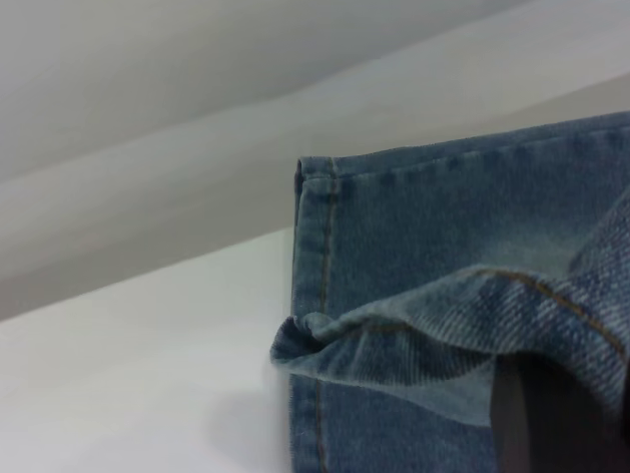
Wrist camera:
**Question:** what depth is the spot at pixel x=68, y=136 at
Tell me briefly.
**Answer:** The spot at pixel x=68, y=136 appears at a camera distance of 315 millimetres.

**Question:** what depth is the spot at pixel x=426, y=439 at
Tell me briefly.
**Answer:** The spot at pixel x=426, y=439 appears at a camera distance of 278 millimetres.

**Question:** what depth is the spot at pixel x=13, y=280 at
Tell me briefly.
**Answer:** The spot at pixel x=13, y=280 appears at a camera distance of 324 millimetres.

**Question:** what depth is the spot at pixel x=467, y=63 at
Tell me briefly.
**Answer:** The spot at pixel x=467, y=63 appears at a camera distance of 350 millimetres.

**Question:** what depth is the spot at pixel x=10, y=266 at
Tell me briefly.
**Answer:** The spot at pixel x=10, y=266 appears at a camera distance of 329 millimetres.

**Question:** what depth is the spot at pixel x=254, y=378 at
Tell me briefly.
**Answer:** The spot at pixel x=254, y=378 appears at a camera distance of 292 millimetres.

